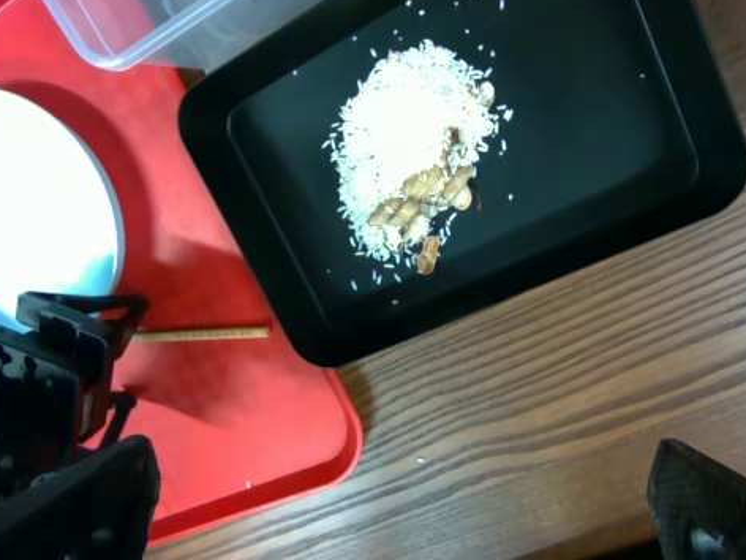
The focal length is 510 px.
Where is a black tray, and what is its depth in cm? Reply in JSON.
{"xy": [623, 163], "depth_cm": 29.1}
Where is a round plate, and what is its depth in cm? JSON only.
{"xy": [13, 220], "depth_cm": 37.6}
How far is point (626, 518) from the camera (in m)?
0.346
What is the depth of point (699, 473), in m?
0.080
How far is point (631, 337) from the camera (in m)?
0.316
